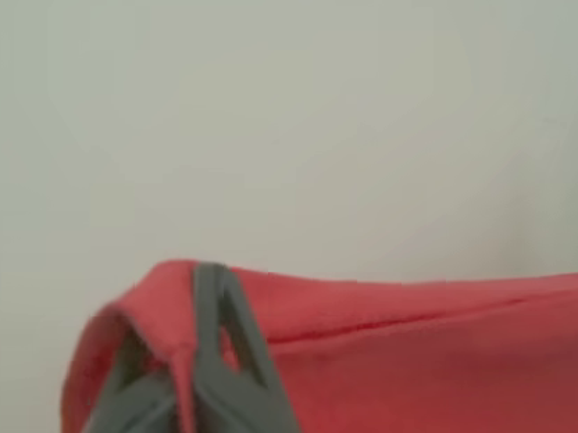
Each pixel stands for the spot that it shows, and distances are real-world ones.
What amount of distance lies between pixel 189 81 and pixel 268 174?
0.217 feet

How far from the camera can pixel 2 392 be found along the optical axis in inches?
10.18

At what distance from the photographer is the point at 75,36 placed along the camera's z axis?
0.269m

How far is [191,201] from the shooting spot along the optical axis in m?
0.315

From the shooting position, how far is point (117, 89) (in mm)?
284

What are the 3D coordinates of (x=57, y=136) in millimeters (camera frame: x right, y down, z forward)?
(-94, -33, 266)

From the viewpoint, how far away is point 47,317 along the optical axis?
271 millimetres

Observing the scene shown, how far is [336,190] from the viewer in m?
0.383

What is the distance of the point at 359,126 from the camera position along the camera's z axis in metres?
0.391

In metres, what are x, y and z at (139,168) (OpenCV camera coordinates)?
(-0.066, -0.022, 0.296)

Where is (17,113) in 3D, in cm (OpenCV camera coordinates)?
(-10.6, -4.1, 25.3)

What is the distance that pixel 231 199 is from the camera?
332 millimetres

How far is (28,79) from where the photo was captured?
10.07 inches
